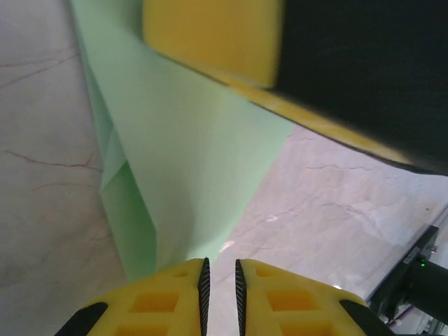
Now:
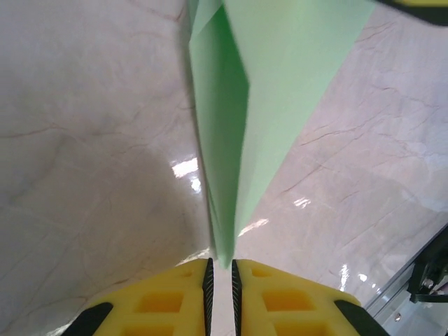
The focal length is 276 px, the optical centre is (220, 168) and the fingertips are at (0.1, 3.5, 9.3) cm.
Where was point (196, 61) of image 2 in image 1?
[108, 203]
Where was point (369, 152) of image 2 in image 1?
[311, 223]
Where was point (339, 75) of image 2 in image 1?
[273, 167]
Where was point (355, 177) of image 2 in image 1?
[298, 248]
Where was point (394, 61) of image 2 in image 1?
[329, 142]
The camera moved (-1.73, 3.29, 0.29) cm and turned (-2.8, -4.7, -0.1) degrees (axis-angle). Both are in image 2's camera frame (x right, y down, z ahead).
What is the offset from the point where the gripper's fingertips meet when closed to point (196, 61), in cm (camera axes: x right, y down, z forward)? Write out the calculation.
Same point in image 1: (108, 203)
Lens distortion: small
Without the rotation = (108, 203) rotated by (2.8, 4.7, 0.1) degrees = (134, 188)
Parallax in y = 188 − 61 = 127 px
Pixels from centre = 188 − 168 = 20 px
Depth = (focal length × move down − pixels from centre × move ahead) ÷ parallax = (276 × 3.29 − 20 × 0.29) ÷ 127 = (908.04 − 5.8) ÷ 127 = 902.24 ÷ 127 = 7.1 cm
Right of the camera = (x − centre x) × depth ÷ focal length = (196 − 220) × 7.1 ÷ 276 = -0.6 cm
Down from the camera = (y − centre y) × depth ÷ focal length = (61 − 168) × 7.1 ÷ 276 = -2.8 cm
From the fingertips = (right, down, depth) − fingertips = (-0.6, -2.8, 7.1) − (0.1, 3.5, 9.3) = (-0.7, -6.3, -2.2) cm
Between the fingers? no
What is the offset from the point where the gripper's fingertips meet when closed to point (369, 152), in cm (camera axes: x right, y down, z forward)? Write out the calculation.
Same point in image 1: (311, 223)
Lens distortion: small
Without the rotation = (311, 223) rotated by (2.8, 4.7, 0.1) degrees = (336, 211)
Parallax in y = 211 − 152 = 59 px
Pixels from centre = 211 − 168 = 43 px
Depth = (focal length × move down − pixels from centre × move ahead) ÷ parallax = (276 × 3.29 − 43 × 0.29) ÷ 59 = (908.04 − 12.47) ÷ 59 = 895.57 ÷ 59 = 15.2 cm
Right of the camera = (x − centre x) × depth ÷ focal length = (369 − 220) × 15.2 ÷ 276 = 8.2 cm
Down from the camera = (y − centre y) × depth ÷ focal length = (152 − 168) × 15.2 ÷ 276 = -0.9 cm
From the fingertips = (right, down, depth) − fingertips = (8.2, -0.9, 15.2) − (0.1, 3.5, 9.3) = (8.1, -4.4, 5.9) cm
Between the fingers? no
